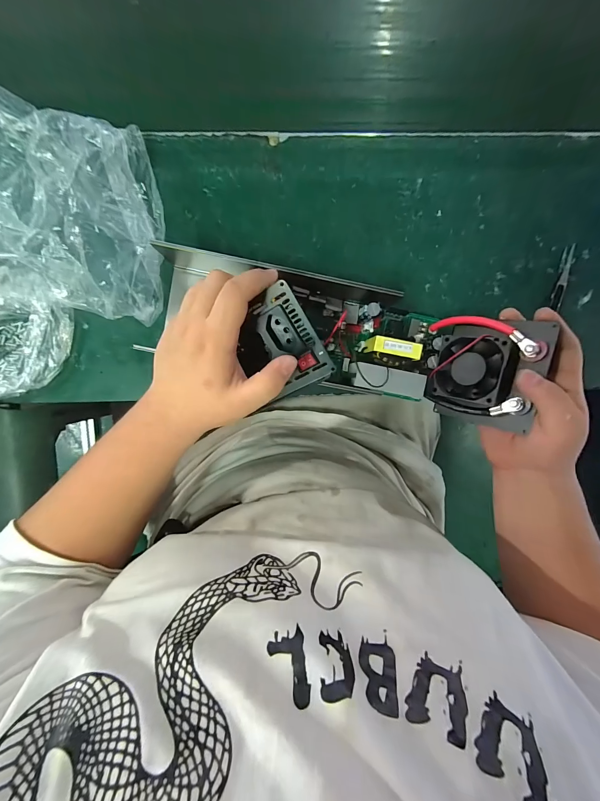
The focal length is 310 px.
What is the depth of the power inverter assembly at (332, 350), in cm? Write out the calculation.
Edges: (170, 296), (550, 375)
True size ≈ 38.1 cm
Apparent size = √((550 − 170)² + (375 − 296)²) = 388 px
Depth = focal length × true size ÷ apparent size = 310 × 38.1 ÷ 388 = 30.4 cm
